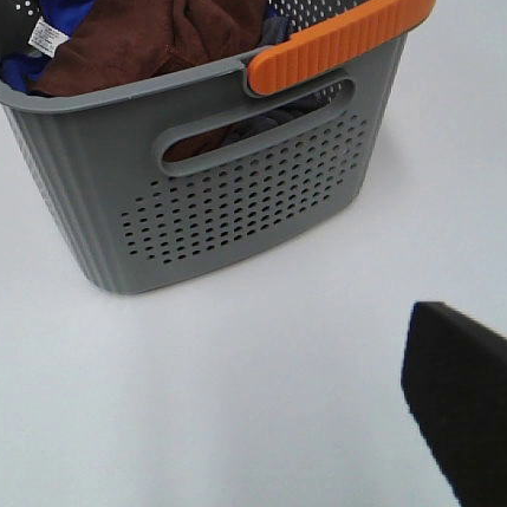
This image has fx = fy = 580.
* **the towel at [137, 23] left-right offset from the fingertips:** 0.9 in to the left
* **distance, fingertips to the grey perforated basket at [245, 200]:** 10.3 in
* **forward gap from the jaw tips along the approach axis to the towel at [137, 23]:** 16.5 in
